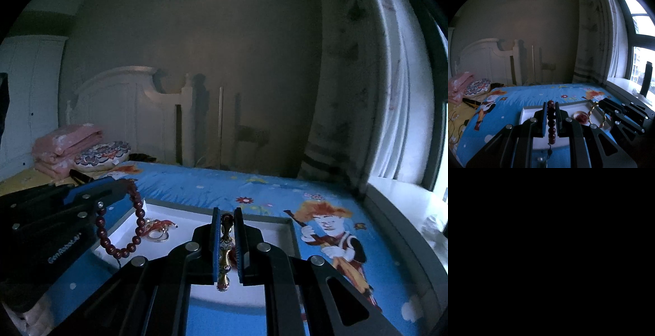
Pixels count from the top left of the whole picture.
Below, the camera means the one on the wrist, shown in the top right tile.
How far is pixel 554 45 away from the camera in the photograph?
883 millimetres

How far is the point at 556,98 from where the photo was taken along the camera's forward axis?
400mm

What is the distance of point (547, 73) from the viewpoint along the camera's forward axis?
39.15 inches

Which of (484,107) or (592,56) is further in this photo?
(592,56)

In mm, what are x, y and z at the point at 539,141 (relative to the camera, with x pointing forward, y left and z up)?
(185, 35, -160)

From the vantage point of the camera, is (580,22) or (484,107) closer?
(484,107)

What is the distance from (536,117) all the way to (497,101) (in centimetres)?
38.5

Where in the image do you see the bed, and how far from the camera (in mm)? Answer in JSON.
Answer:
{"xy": [528, 94], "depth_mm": 435}

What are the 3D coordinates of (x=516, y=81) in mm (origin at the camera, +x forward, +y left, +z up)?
(935, 436, 47)

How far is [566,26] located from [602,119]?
1023mm

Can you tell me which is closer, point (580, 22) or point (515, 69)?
point (580, 22)

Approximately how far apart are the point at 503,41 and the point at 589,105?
1.09 m

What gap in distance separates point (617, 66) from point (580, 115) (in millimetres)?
647

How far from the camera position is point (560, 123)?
0.224 ft

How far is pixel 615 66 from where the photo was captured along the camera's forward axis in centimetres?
53.1

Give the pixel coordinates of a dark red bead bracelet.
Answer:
(551, 124)

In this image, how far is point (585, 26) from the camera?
601mm

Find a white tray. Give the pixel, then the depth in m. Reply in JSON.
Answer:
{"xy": [525, 113], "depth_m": 0.284}

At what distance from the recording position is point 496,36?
70.8cm

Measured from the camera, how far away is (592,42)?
61.1cm
